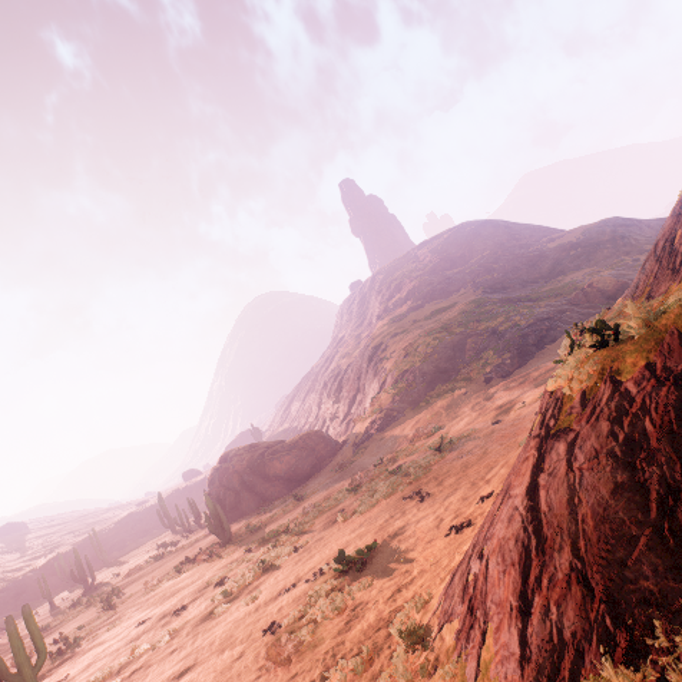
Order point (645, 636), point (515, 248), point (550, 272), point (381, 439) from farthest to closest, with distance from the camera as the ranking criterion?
point (515, 248), point (550, 272), point (381, 439), point (645, 636)

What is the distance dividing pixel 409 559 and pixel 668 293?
790 centimetres

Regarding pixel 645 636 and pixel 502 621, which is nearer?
pixel 645 636

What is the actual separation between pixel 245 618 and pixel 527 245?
6770 cm

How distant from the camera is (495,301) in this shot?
48.9 meters

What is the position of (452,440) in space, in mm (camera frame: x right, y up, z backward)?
(5127, -4481, -20903)

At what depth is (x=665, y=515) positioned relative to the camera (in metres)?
4.56

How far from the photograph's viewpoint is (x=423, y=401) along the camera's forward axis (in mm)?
35054

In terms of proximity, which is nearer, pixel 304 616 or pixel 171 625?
pixel 304 616

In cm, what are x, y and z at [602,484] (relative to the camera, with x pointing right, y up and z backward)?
(301, -163, -519)

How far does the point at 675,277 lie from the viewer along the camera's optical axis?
8.50 metres

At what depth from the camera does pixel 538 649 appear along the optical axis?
4.95 meters

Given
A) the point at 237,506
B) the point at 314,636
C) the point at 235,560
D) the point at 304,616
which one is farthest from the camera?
the point at 237,506

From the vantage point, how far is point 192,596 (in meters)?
18.6

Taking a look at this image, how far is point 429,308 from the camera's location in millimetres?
60325

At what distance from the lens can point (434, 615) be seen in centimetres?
715

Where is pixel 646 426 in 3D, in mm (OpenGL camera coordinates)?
(3514, -965, -5139)

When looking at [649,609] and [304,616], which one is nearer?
[649,609]

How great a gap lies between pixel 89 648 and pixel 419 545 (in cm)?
1571

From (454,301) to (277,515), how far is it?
39.6 meters

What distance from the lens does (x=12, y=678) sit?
11.7 metres

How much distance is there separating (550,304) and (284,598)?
1453 inches

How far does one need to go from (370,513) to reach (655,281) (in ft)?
38.6
